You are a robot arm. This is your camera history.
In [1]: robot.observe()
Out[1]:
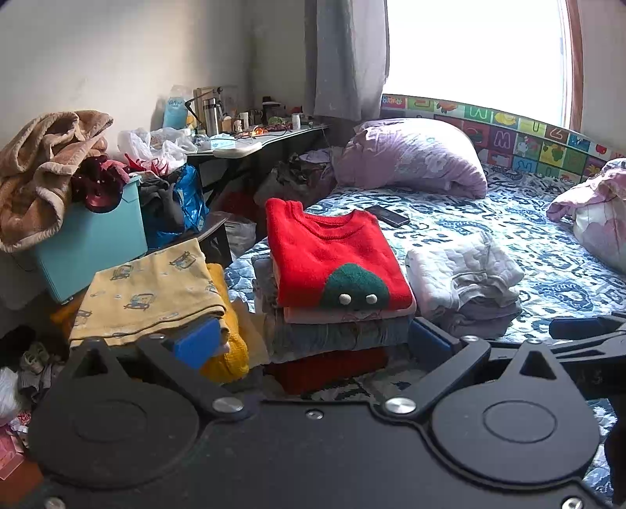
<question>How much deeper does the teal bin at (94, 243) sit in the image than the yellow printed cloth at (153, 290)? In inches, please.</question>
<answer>The front-to-back separation from the yellow printed cloth at (153, 290) back to the teal bin at (94, 243) is 18.3 inches.</answer>
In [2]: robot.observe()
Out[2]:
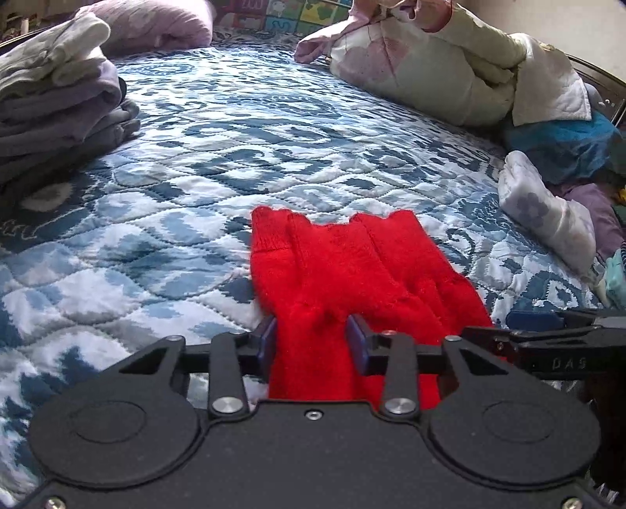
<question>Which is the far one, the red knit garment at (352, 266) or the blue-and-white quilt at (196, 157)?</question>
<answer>Looking at the red knit garment at (352, 266) and the blue-and-white quilt at (196, 157), the one further back is the blue-and-white quilt.</answer>
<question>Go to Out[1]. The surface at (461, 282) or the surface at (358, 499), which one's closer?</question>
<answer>Looking at the surface at (358, 499) and the surface at (461, 282), what sits nearer the lens is the surface at (358, 499).</answer>
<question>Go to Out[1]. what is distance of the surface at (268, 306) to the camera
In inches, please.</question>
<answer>The surface at (268, 306) lies at roughly 15.5 inches from the camera.</answer>
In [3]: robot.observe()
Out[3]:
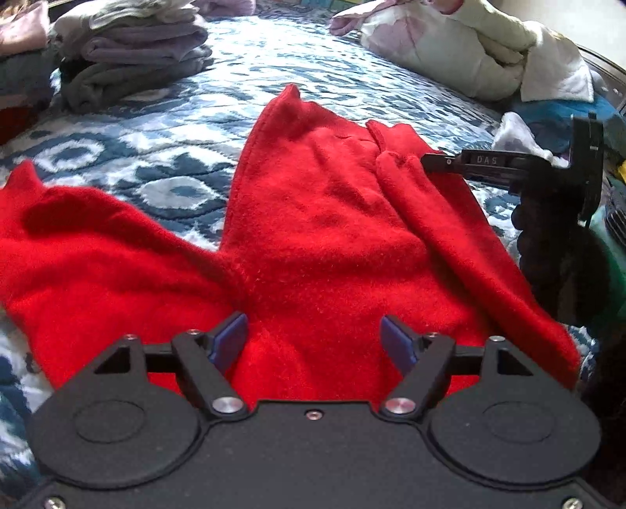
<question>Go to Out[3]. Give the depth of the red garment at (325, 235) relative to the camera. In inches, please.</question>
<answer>Looking through the camera, the red garment at (325, 235) is about 7.7 inches away.</answer>
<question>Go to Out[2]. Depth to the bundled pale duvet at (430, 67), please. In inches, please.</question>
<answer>Measured from the camera, the bundled pale duvet at (430, 67) is 23.7 inches away.</answer>
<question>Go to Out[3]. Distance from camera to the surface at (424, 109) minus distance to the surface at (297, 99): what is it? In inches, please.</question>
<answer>The camera's distance to the surface at (424, 109) is greater than its distance to the surface at (297, 99) by 7.9 inches.</answer>
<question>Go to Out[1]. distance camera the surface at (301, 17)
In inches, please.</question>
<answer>The surface at (301, 17) appears at a camera distance of 55.8 inches.</answer>
